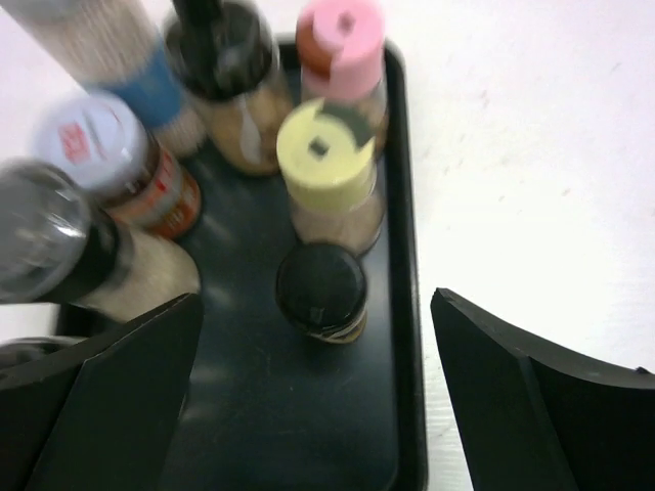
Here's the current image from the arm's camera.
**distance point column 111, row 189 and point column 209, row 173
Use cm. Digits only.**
10.2

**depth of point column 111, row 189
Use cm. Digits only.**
21.7

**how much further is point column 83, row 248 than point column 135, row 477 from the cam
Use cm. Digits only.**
6.8

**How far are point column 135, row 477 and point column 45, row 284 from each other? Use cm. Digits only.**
9.9

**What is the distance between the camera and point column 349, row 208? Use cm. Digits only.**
21.1

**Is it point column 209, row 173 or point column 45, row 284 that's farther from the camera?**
point column 209, row 173

